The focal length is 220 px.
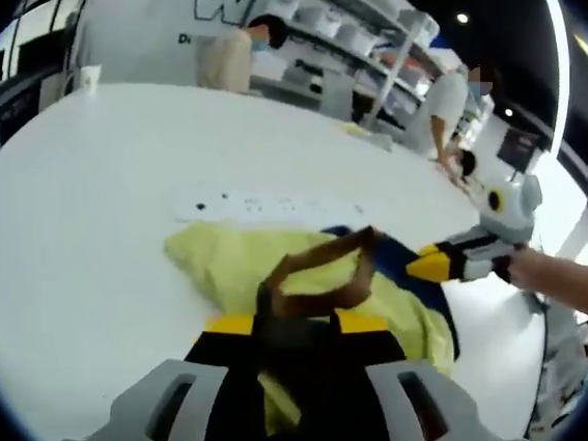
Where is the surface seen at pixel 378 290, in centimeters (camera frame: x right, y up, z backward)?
(6.9, -5.8, -16.7)

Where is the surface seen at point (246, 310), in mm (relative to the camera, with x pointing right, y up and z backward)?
(-33, -63, -143)

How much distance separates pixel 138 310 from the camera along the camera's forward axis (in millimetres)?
123

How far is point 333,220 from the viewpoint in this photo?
0.30m

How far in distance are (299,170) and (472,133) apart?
4.74 m

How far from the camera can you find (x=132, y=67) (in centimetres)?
126.5

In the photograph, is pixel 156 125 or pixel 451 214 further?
pixel 451 214

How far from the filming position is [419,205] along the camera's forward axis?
0.48 metres

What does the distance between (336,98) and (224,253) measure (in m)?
1.58

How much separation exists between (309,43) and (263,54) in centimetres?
71.5

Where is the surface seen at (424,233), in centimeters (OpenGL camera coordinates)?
(25.6, -2.8, -37.9)

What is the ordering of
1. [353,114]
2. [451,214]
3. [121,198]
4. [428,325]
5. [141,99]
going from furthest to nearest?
[353,114] > [451,214] > [141,99] > [121,198] > [428,325]

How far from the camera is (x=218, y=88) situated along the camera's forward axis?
87.9 cm

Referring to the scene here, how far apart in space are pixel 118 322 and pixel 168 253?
3.05 inches

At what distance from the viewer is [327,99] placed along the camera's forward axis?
1335mm

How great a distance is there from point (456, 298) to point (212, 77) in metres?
1.21

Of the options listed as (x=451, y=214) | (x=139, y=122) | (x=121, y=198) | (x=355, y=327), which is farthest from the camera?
(x=451, y=214)

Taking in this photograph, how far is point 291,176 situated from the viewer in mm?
343

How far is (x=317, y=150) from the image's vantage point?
1.551 feet

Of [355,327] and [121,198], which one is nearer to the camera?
[355,327]

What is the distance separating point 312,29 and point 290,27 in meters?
0.20

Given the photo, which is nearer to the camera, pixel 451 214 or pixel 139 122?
pixel 139 122

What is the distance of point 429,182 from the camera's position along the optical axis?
0.73 meters
